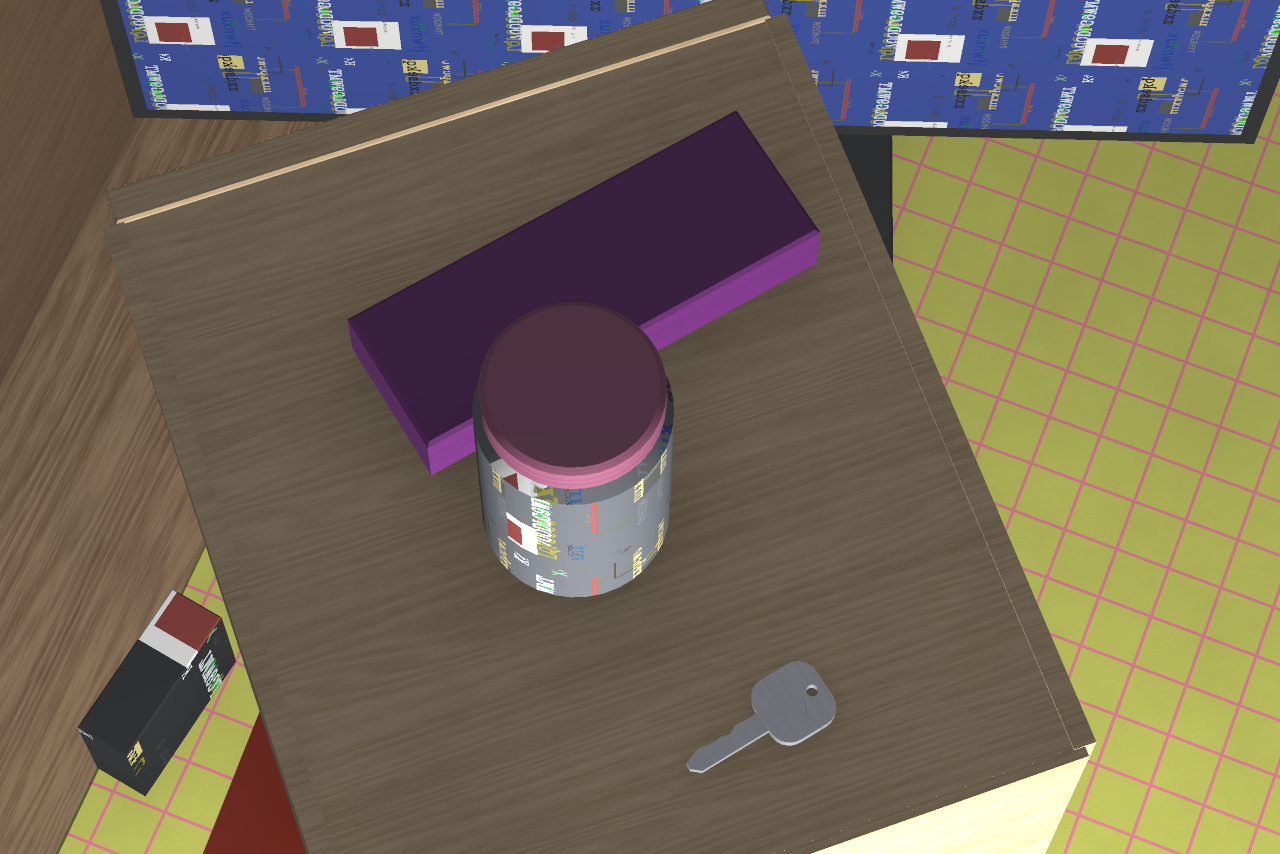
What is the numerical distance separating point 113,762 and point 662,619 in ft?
2.074

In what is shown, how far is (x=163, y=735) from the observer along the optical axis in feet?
5.541

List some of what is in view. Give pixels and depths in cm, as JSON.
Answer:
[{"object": "key", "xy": [775, 714], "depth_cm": 110.5}, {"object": "jar", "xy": [574, 449], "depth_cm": 102.2}]

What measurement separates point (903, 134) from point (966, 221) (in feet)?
0.279

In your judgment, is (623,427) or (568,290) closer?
(623,427)

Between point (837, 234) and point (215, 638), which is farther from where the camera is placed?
point (215, 638)

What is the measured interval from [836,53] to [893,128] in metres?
0.089

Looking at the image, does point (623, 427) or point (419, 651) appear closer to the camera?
point (623, 427)

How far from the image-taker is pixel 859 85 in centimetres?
172.8

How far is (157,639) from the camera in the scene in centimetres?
167.2

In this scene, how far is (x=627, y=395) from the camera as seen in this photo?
1.029 meters

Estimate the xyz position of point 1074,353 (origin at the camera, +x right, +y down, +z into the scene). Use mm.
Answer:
(234, -40, 1812)

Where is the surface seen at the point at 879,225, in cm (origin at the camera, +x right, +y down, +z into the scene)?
(13.0, -10.9, 182.9)

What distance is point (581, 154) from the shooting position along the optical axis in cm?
118.5

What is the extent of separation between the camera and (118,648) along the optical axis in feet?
7.945

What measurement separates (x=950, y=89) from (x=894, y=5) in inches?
3.66

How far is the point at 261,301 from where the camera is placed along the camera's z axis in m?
1.163

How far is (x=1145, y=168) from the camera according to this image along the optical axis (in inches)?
73.00
